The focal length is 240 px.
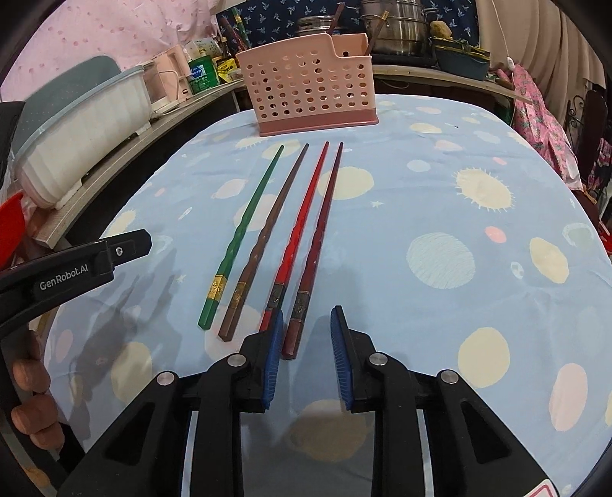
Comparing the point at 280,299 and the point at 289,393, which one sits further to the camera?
the point at 280,299

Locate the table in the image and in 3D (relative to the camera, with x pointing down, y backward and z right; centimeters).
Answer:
(459, 229), at (-2.0, -14.9, 11.2)

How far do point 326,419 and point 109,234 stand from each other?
0.36 meters

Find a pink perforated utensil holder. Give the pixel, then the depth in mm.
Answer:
(312, 86), 262 mm

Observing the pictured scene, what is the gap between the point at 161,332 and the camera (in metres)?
0.14

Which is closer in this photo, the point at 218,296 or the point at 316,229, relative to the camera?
the point at 218,296

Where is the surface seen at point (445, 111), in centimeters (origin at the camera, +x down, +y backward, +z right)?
(-26.6, -31.6, 25.2)

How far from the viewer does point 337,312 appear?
110 mm

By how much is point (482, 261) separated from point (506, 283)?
0.02 meters

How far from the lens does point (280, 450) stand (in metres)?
0.09

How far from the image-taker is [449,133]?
250 millimetres

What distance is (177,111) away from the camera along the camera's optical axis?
49.2 centimetres

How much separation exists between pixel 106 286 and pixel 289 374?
0.23 m

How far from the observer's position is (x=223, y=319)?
142 millimetres

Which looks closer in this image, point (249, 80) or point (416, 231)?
point (416, 231)

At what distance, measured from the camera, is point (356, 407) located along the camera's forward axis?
63mm

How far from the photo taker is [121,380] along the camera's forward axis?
0.12 metres

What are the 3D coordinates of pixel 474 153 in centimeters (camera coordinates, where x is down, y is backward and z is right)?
(-12.2, -21.0, 19.7)

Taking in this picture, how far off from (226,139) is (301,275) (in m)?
0.33
